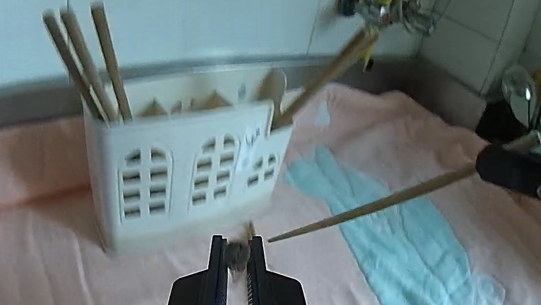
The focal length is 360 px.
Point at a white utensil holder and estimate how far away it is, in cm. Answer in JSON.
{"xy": [175, 173], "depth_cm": 28.3}
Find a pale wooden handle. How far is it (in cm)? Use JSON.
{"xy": [49, 18], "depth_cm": 15.4}
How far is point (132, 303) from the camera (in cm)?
27.2
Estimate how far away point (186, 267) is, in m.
0.314
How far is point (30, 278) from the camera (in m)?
0.264
